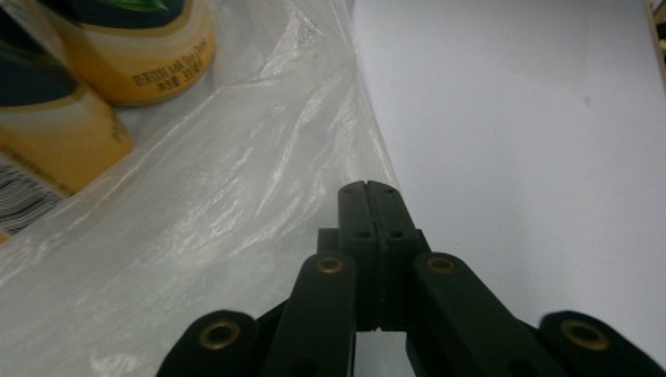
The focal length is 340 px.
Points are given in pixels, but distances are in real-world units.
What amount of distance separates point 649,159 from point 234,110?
17.8cm

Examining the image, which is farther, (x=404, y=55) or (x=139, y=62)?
(x=404, y=55)

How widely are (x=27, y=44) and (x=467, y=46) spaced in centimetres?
16.9

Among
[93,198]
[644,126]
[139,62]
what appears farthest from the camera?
[644,126]

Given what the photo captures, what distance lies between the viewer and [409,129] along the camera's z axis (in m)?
0.143

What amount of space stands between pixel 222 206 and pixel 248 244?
15mm

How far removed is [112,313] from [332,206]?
66 millimetres

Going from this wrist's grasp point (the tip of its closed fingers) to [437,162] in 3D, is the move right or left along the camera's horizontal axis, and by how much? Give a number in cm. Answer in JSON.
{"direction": "right", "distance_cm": 3.2}

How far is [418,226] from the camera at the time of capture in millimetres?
124

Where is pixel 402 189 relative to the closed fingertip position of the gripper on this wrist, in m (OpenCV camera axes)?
(0.017, -0.007, 0.015)

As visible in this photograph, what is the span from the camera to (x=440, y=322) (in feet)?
0.193

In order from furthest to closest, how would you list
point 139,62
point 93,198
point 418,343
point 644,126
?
point 644,126
point 139,62
point 93,198
point 418,343

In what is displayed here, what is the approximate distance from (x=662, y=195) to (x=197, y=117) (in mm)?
193

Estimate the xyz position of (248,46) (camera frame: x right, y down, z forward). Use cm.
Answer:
(-3.8, -6.4, 15.3)

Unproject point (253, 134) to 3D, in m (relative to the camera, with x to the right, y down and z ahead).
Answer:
(-0.028, -0.019, 0.118)

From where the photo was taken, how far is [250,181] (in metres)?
0.109

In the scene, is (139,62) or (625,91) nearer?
(139,62)

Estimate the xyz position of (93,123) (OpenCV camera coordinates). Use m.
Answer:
(-0.072, -0.020, 0.102)

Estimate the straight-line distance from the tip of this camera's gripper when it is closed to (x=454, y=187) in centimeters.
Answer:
4.3

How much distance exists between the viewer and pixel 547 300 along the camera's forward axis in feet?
0.381

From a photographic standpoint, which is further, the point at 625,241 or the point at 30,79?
the point at 625,241

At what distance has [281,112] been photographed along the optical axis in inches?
4.96

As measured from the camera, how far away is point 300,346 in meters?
0.051

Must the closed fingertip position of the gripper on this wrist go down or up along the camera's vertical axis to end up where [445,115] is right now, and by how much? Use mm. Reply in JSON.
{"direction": "up", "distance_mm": 39}

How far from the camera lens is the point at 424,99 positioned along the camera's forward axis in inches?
5.95

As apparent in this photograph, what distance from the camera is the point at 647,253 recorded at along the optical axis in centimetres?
12.8

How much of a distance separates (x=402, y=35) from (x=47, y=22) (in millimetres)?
140
